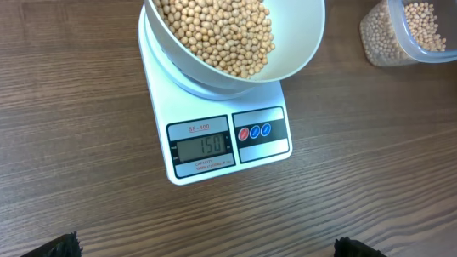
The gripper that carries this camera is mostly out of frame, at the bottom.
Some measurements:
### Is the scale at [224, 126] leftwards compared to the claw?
no

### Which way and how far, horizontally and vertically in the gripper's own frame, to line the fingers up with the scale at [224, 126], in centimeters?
right: 1.0 centimeters, then down: 3.1 centimeters

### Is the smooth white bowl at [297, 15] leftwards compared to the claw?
no

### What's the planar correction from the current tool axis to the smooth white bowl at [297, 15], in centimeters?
right: 8.3 centimeters, then up: 7.5 centimeters

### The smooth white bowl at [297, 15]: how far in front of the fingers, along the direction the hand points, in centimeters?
23.8 centimeters

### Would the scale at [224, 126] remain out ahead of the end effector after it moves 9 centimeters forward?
yes

